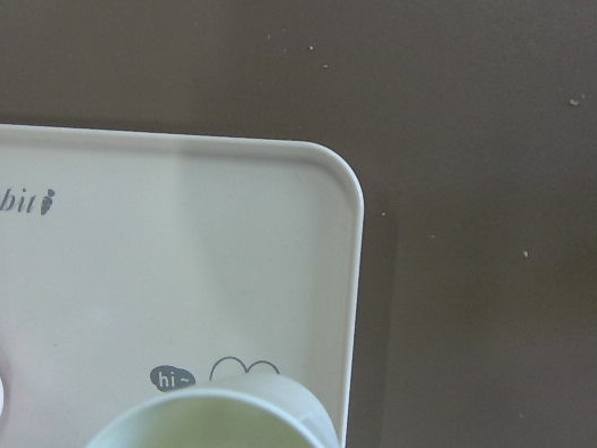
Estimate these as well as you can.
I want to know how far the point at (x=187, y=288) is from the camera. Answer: 30.2 cm
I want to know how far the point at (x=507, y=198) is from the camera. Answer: 26.1 cm
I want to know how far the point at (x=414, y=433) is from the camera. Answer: 27.7 cm
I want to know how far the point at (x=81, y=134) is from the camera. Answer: 31.3 cm
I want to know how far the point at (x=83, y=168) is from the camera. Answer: 31.5 cm
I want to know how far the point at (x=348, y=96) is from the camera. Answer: 27.8 cm
